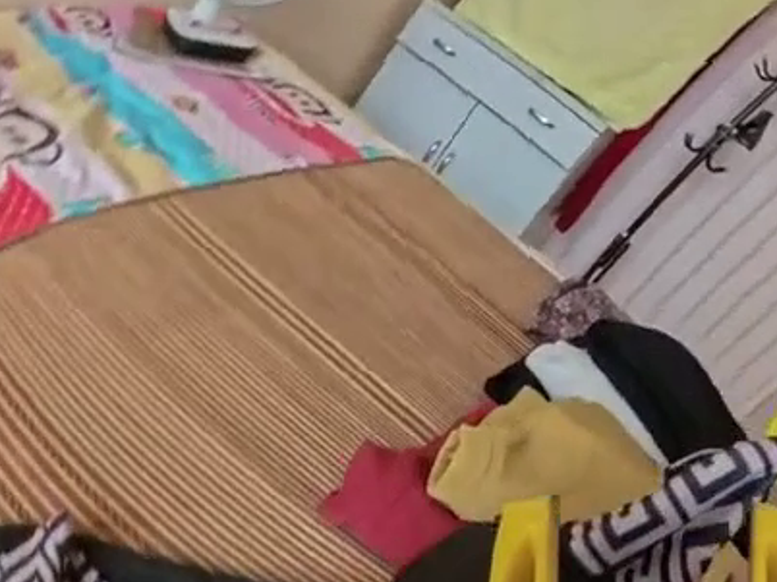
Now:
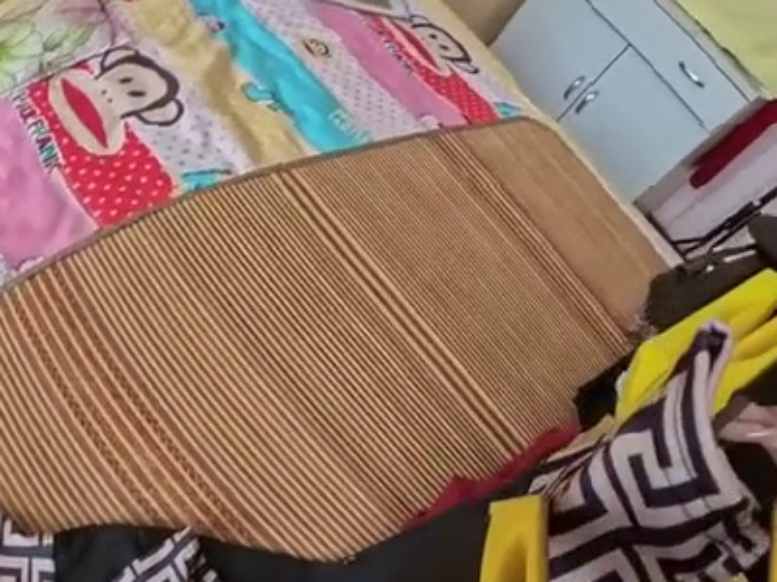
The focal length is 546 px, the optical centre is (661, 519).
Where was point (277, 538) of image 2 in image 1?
[169, 535]
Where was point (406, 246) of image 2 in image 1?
[289, 261]
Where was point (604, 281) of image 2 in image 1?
[491, 288]
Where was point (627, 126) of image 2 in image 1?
[488, 180]
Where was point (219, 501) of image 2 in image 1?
[101, 499]
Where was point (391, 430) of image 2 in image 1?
[291, 421]
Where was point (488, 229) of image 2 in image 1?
[368, 246]
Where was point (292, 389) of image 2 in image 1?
[180, 386]
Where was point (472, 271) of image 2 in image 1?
[358, 281]
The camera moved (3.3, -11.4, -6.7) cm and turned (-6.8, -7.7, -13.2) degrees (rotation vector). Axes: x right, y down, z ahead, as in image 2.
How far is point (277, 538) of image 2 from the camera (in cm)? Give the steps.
Same point in image 1: (169, 535)
Lens distortion: too large to triangulate
Depth by eye ≈ 38.9 cm
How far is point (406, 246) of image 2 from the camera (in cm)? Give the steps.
Same point in image 1: (289, 261)
Lens distortion: too large to triangulate
Depth by eye ≈ 58.5 cm
